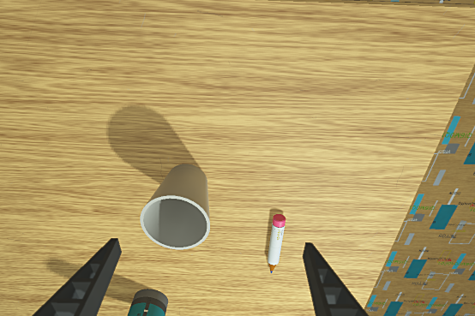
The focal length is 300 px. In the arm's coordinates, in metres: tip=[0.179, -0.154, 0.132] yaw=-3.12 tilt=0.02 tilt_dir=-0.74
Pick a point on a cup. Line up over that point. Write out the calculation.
Cup: at (177, 214)
Going straight down, the gripper lands at: (226, 128)
Gap right in the image ≈ -0.053 m
Gap up in the image ≈ -0.091 m
Image right, in the arm's axes = (cos(yaw), sin(yaw)) = (cos(-3.12), sin(-3.12)) = (-1.000, -0.022)
Image up, in the arm's axes = (-sin(yaw), cos(yaw)) = (0.022, -1.000)
Move = gap right × image right + gap up × image up = -0.053 × (-1.000, -0.022) + (-0.091) × (0.022, -1.000) = (0.051, 0.092) m
Goal = tip + move = (0.179, -0.154) + (0.051, 0.092) = (0.230, -0.062) m
Length of the move = √(0.051² + 0.092²) = 0.105 m
Already lined up (within 0.02 m)? 0.105 ≥ 0.02, so no
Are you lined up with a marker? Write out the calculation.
Marker: at (276, 240)
Going straight down, the gripper lands at: (226, 128)
Gap right in the image ≈ 0.066 m
Gap up in the image ≈ -0.141 m
Image right, in the arm's axes = (cos(yaw), sin(yaw)) = (cos(-3.12), sin(-3.12)) = (-1.000, -0.022)
Image up, in the arm's axes = (-sin(yaw), cos(yaw)) = (0.022, -1.000)
Move = gap right × image right + gap up × image up = 0.066 × (-1.000, -0.022) + (-0.141) × (0.022, -1.000) = (-0.069, 0.140) m
Goal = tip + move = (0.179, -0.154) + (-0.069, 0.140) = (0.110, -0.014) m
Length of the move = √((-0.069)² + 0.140²) = 0.156 m
Lined up (within 0.02 m)? 0.156 ≥ 0.02, so no
